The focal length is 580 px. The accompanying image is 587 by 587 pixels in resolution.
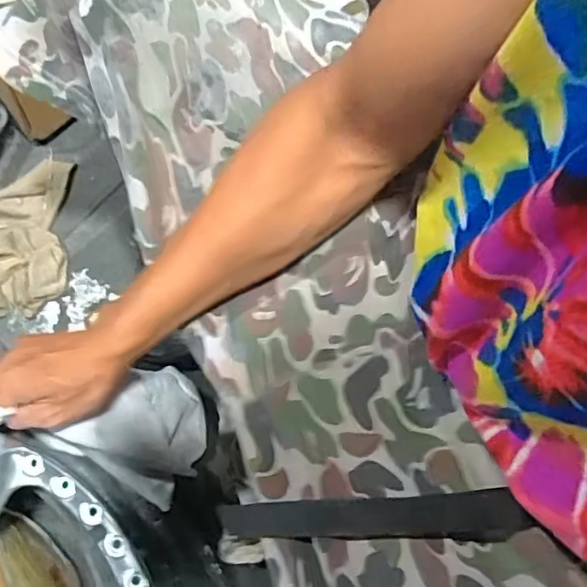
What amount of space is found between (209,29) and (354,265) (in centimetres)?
18.6

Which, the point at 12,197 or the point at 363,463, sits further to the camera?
the point at 12,197

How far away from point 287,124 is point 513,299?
168mm

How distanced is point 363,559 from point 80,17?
39.7cm

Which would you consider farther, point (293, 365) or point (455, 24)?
point (293, 365)

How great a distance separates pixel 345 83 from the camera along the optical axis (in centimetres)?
35.1

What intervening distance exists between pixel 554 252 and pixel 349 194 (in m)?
0.149

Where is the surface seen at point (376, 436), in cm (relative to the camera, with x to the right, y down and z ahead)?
(5.2, 9.6, 39.3)

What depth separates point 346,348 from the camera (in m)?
0.418

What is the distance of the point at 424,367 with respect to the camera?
1.296ft

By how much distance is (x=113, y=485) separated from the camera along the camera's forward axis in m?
0.523

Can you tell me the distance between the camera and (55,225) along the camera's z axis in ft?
2.460

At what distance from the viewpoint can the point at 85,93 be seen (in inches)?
18.27

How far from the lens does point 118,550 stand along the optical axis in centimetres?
44.3

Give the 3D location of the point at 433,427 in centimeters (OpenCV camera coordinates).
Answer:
(8.6, 8.8, 39.0)

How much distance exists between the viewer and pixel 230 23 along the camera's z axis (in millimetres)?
407

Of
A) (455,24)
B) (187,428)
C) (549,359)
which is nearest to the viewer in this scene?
(549,359)

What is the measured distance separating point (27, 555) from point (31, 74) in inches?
16.40

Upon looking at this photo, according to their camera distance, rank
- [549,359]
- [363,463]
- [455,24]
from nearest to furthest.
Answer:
[549,359], [455,24], [363,463]

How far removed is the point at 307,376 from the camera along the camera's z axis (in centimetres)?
41.7

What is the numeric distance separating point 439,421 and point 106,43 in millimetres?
331

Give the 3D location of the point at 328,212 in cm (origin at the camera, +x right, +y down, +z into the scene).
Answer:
(1.9, -5.1, 40.2)
